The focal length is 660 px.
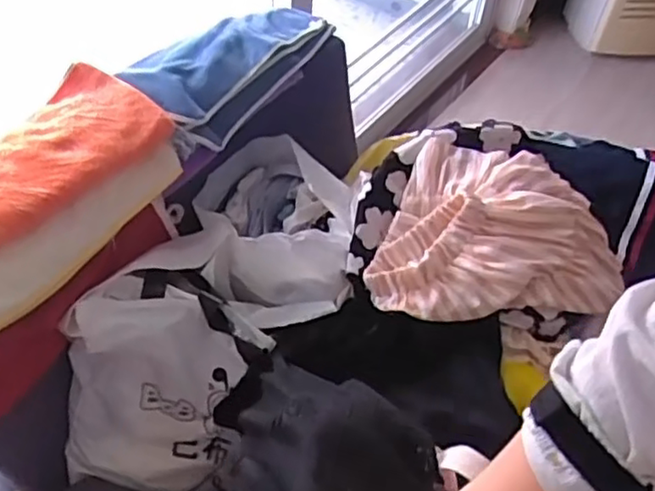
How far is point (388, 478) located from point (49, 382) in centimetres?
47.1

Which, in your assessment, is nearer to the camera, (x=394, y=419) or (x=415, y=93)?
(x=394, y=419)

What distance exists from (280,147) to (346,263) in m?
0.24

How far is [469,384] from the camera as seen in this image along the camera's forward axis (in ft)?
2.43

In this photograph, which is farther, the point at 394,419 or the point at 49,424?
the point at 49,424

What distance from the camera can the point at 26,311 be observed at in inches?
26.98

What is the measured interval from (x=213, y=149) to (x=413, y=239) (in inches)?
10.89

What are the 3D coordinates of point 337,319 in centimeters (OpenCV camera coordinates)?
(1.2, 8.6, 76.9)

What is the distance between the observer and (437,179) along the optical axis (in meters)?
0.85

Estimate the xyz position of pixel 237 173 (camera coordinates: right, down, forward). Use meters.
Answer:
(-0.131, -0.104, 0.954)

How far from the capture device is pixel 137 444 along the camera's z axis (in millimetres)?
803

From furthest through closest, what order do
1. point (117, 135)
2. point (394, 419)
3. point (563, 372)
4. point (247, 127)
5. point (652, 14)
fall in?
point (652, 14) > point (247, 127) > point (117, 135) > point (394, 419) > point (563, 372)

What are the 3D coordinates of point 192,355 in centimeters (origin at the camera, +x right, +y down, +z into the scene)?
(-15.8, 12.9, 76.6)

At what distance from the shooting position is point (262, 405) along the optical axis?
55.4cm

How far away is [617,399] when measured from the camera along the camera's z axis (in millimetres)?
361

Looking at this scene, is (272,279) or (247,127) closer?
(272,279)

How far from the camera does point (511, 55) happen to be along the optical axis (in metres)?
2.12

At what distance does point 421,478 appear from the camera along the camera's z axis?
19.26 inches

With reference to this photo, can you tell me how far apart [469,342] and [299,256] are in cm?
22.1

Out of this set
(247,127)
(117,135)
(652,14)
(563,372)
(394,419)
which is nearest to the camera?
(563,372)

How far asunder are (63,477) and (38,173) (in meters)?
0.38

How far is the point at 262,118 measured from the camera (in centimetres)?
93.2

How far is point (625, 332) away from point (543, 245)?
1.455 ft
